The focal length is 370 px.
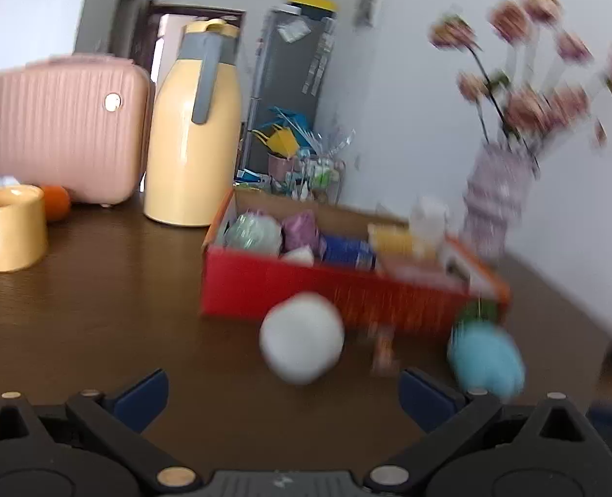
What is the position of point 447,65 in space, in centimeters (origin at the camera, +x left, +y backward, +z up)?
(-55.9, -123.0, 72.7)

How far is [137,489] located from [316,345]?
0.221 meters

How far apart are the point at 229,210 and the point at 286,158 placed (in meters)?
2.266

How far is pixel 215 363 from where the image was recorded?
275 mm

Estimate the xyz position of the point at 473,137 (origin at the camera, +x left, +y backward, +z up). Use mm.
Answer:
(-557, -1091, 377)

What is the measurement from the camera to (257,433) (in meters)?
0.220

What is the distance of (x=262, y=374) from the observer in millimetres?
276

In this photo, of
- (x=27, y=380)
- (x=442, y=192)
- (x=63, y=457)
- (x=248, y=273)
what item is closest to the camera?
(x=63, y=457)

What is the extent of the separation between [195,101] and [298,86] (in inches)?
109.91

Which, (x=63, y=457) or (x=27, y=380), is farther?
(x=27, y=380)

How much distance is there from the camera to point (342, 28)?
2.537 m

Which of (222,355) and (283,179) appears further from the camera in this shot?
(283,179)

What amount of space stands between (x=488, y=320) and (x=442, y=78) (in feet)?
4.017

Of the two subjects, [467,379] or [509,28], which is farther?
[509,28]

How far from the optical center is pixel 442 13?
4.056 feet

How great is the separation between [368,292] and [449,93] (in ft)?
3.934

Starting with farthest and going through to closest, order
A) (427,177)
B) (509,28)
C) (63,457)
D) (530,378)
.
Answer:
1. (427,177)
2. (509,28)
3. (530,378)
4. (63,457)

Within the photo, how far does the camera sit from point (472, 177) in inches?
27.65

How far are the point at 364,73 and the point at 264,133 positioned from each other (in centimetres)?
112.6

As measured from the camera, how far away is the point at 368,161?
1.904 metres

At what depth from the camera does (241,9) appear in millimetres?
3843

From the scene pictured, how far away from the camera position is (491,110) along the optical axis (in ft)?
3.225

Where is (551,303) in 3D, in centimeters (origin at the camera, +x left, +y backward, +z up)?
(-47.4, -58.1, -9.3)
